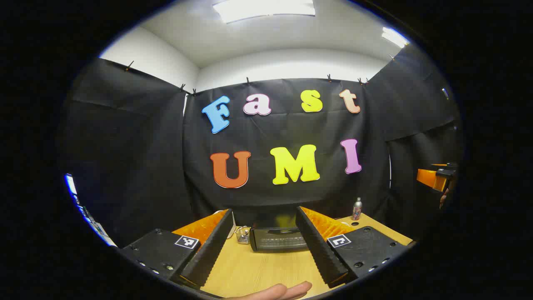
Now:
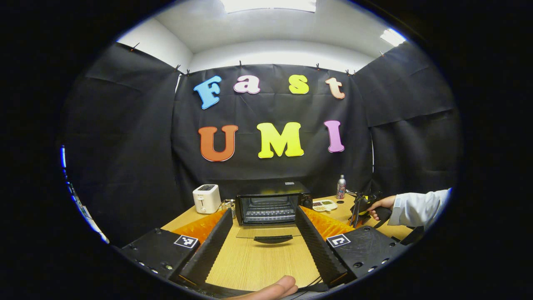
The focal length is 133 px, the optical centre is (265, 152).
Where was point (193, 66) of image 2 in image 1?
[199, 84]
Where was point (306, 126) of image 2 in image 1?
[322, 148]
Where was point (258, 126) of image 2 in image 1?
[271, 151]
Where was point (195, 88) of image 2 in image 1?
[204, 110]
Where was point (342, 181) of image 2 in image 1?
[358, 203]
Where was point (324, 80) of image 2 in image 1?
[338, 93]
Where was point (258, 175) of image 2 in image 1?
[273, 201]
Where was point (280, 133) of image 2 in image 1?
[294, 157]
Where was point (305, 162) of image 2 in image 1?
[321, 185]
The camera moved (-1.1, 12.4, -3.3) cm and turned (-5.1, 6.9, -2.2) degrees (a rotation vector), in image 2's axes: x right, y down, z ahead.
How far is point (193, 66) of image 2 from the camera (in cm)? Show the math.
Match in image 1: (199, 84)
Lens distortion: too large to triangulate
Estimated depth ~ 108.2 cm
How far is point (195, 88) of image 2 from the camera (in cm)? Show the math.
Match in image 1: (204, 110)
Lens distortion: too large to triangulate
Estimated depth ~ 92.9 cm
